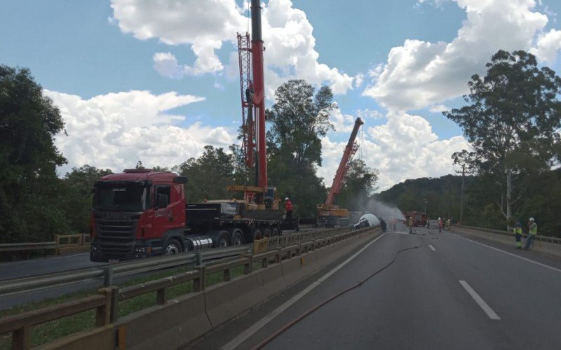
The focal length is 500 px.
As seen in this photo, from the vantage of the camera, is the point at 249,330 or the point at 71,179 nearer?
the point at 249,330

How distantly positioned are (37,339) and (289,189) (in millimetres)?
59000

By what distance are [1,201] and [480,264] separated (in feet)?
68.7

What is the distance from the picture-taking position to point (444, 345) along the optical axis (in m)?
6.76

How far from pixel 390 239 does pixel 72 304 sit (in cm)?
3291

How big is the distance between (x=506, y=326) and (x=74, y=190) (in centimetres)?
3239

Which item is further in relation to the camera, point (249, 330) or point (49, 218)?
point (49, 218)

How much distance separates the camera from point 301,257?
46.5ft

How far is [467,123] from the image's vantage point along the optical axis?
53.9m

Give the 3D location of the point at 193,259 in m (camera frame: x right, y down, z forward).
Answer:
(-1.56, 1.51, 8.93)

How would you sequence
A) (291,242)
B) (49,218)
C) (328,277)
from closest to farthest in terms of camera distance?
(328,277)
(291,242)
(49,218)

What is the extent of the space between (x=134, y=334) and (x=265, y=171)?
2224 centimetres

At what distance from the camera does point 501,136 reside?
5238 cm

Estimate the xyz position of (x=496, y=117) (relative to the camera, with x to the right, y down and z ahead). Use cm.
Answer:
(2241, -592, 5184)

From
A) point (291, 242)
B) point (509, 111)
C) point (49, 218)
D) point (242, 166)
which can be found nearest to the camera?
point (291, 242)

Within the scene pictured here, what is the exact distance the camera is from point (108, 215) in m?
14.7

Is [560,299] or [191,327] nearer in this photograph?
[191,327]

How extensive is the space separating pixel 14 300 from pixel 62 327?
3247 mm

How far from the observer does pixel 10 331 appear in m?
3.96

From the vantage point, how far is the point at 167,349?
237 inches

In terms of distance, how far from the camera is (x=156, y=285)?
6199mm

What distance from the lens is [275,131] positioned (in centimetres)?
7306

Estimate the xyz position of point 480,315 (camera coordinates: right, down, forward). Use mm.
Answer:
(3498, 2456, 8742)
